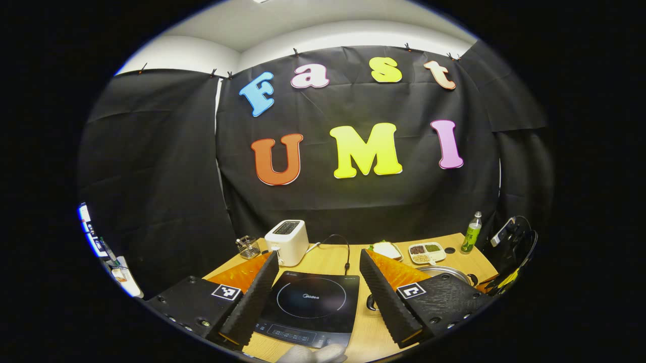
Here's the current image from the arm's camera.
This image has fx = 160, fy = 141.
Compute the depth of point x=342, y=85 in camera coordinates. [mm] Return JSON.
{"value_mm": 701}

Compute the depth of point x=345, y=159 in camera coordinates. [mm] Return JSON.
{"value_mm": 761}

Compute the depth of point x=271, y=198 in camera coordinates. [mm] Return JSON.
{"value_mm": 843}

Compute the depth of point x=372, y=72 in camera coordinates. [mm] Return JSON.
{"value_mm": 651}

Compute the depth of point x=399, y=239 in camera coordinates. [mm] Return JSON.
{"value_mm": 740}

